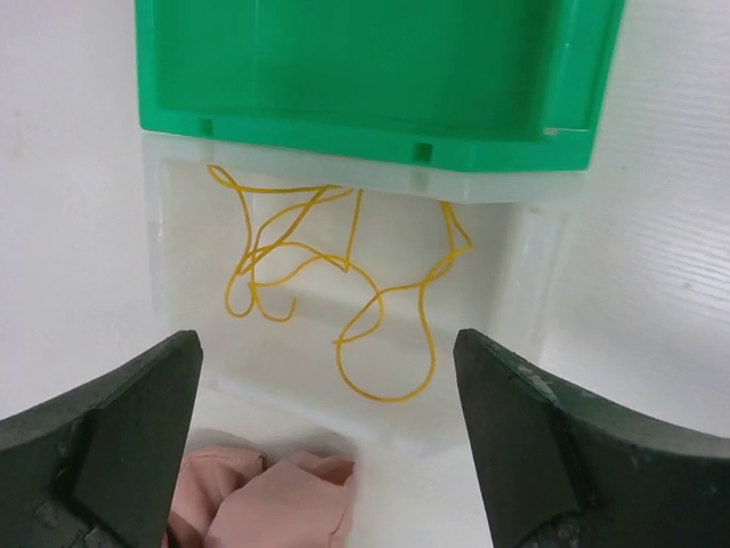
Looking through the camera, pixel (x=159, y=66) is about 19.8 cm away.
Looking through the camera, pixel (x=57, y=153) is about 32.8 cm away.
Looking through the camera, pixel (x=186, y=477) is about 34.8 cm away.
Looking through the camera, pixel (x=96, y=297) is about 35.8 cm away.
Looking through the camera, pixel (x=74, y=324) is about 37.5 cm away.
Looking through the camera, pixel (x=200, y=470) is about 34.9 cm away.
